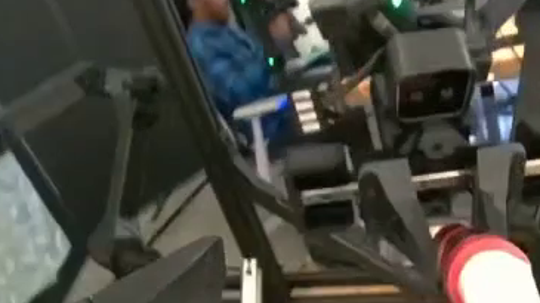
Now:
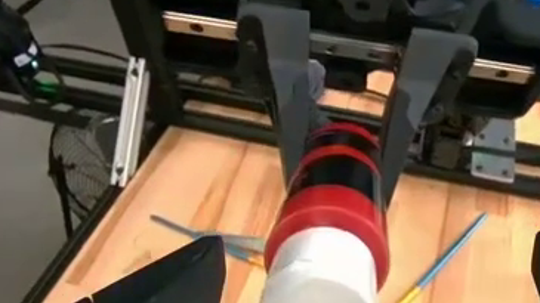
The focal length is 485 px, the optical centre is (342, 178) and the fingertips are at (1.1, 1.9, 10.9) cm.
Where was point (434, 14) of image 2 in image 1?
[486, 143]
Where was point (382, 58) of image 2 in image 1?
[459, 181]
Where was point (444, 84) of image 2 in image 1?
[512, 181]
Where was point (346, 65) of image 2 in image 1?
[434, 197]
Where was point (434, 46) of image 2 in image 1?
[496, 154]
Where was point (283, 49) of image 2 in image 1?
[395, 188]
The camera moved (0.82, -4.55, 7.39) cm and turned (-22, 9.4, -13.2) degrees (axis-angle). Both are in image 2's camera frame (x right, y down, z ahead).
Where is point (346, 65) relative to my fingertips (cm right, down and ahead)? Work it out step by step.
Same point in image 1: (434, 197)
Lens distortion: small
With the camera's turn undone = (434, 197) rotated by (22, -9.4, 13.2) degrees = (371, 19)
Shift in y = 19 - 65 = -46 px
Pixels from centre = 19 - 178 = -159 px
Depth = (focal length * move down - pixels from centre * move ahead) / shift = (485 * (-4.55) - (-159) * 7.39) / (-46) = (-2206.75 - (-1175.01)) / (-46) = -1031.74 / (-46) = 22.4 cm
Right of the camera = (x - centre x) * depth / focal length = (346 - 342) * 22.4 / 485 = 0.2 cm
Down from the camera = (y - centre y) * depth / focal length = (65 - 178) * 22.4 / 485 = -5.2 cm
Offset = (right, down, depth) - fingertips = (0.2, -5.2, 22.4) - (1.1, 1.9, 10.9) = (-0.9, -7.1, 11.5) cm
Between the fingers? no
